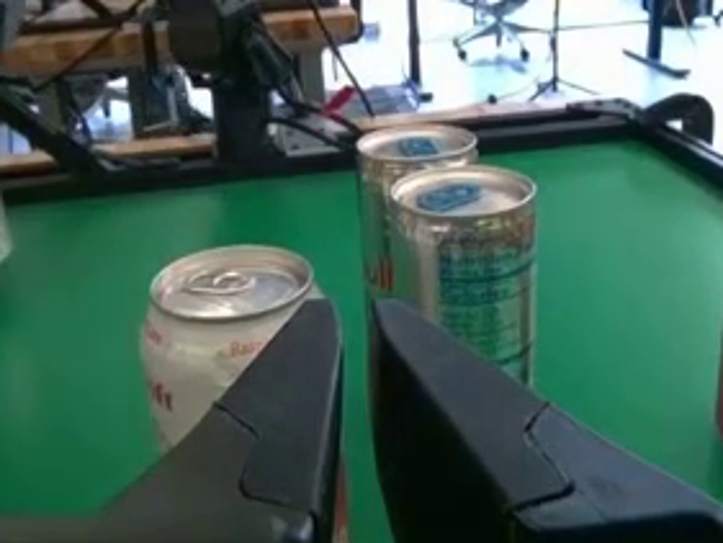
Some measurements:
- Guess how far the surface at column 263, row 469 is from the lens. (Unit: cm)
- 6.5 centimeters
- Measure how much further back the surface at column 122, row 433 is relative to the surface at column 207, row 379. (Unit: cm)
- 15.4 centimeters
- depth check: the surface at column 618, row 312 beyond the surface at column 256, row 150?
- no
- Is the surface at column 81, row 358 farther from the camera than the surface at column 479, row 317, or is it the other way around?
- the surface at column 81, row 358
- How far would I have to move to get from the surface at column 207, row 379 to the surface at column 479, row 317 in a straight line? (Unit: cm)
- 10.7 centimeters
